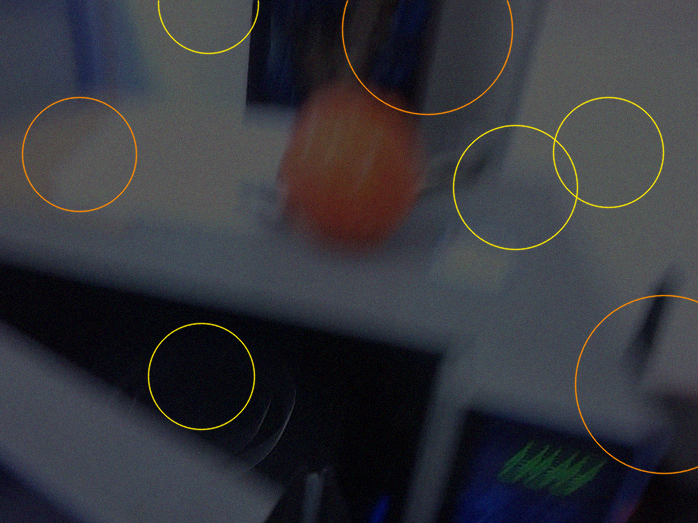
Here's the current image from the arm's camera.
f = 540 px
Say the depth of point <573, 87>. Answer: About 55.4 cm.
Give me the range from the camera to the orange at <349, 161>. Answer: About 26.3 cm.
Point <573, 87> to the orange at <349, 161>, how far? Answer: About 39.3 cm.
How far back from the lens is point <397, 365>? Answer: About 24.7 cm.
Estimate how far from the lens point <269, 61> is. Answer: About 66.4 cm.
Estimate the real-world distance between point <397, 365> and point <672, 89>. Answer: About 47.0 cm.
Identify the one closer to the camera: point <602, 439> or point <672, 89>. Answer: Point <602, 439>.
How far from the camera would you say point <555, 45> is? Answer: About 54.1 cm.
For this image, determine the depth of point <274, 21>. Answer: About 66.0 cm.
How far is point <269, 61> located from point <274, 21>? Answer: About 4.6 cm.
